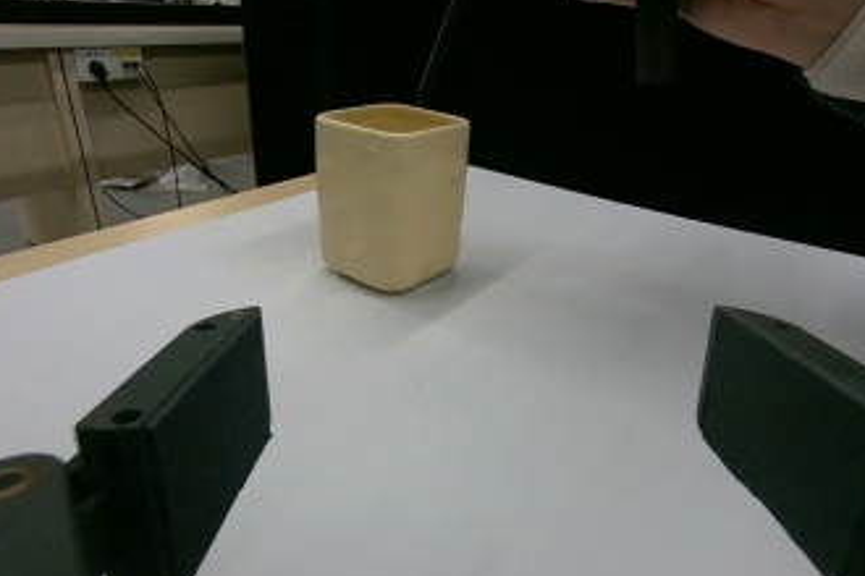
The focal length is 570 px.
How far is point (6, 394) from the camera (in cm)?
27.7
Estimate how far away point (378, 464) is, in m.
0.254
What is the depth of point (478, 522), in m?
0.231
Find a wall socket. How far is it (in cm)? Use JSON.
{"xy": [119, 56], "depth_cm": 139.1}
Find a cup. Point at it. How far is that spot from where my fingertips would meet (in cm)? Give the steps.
Where the fingertips would meet: pixel (489, 336), depth ≈ 11.4 cm
Cup: pixel (391, 147), depth ≈ 33.8 cm
Forward = object depth - fingertip depth = 33.8 - 11.4 = 22.4 cm
Right of the fingertips ≈ -3.9 cm
Down from the fingertips ≈ -9.7 cm
Distance = √(forward² + right² + down²) = √(22.4² + (-3.9)² + (-9.7)²) = 24.7 cm
